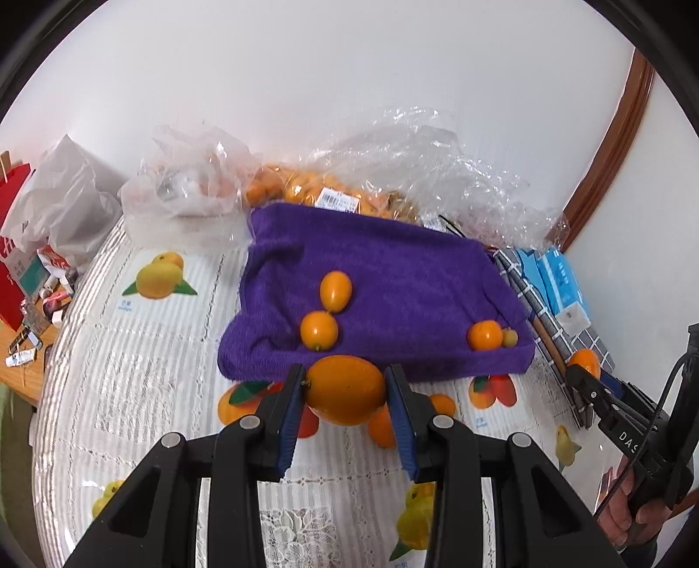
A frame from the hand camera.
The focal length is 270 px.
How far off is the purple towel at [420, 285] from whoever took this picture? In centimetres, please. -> ~33.6cm
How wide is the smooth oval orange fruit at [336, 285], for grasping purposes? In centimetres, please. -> ~3.1cm
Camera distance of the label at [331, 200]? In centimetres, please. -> ~37.0cm
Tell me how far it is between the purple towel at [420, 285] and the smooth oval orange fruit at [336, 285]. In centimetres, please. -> ~13.2cm
